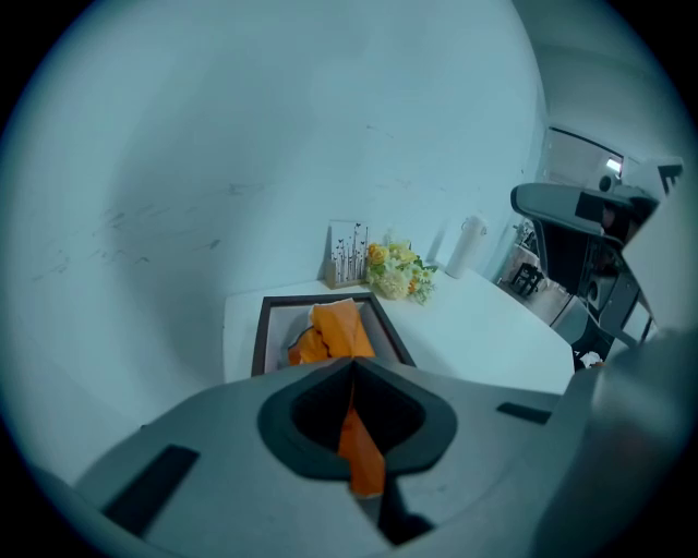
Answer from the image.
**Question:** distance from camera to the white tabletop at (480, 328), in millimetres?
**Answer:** Roughly 322 millimetres

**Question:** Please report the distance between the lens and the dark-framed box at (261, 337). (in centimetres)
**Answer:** Roughly 13.2 centimetres

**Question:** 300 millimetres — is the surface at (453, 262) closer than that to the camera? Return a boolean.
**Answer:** False

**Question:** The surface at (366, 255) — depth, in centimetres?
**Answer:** Roughly 36.5 centimetres

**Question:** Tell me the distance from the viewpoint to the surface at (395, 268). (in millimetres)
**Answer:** Roughly 333 millimetres

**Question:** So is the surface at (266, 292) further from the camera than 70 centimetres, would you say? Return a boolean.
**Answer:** False

